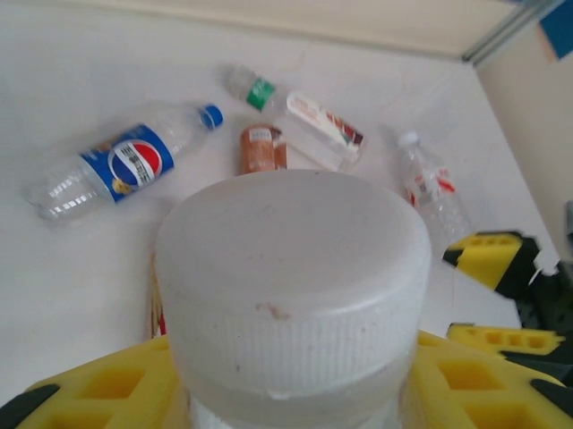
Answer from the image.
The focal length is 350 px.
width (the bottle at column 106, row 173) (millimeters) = 60
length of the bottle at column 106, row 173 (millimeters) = 225
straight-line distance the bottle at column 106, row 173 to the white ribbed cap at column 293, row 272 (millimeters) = 348
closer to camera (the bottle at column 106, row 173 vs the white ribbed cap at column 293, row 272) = white ribbed cap
